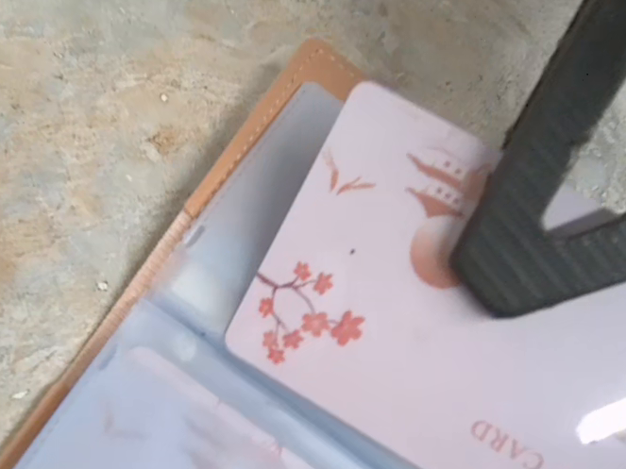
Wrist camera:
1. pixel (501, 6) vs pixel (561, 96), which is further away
Pixel (501, 6).
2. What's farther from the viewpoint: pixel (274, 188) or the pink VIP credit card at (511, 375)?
Pixel (274, 188).
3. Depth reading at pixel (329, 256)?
122mm.
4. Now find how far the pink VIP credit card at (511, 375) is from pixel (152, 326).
66mm.
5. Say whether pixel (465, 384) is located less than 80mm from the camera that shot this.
No.
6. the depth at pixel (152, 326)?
117mm.
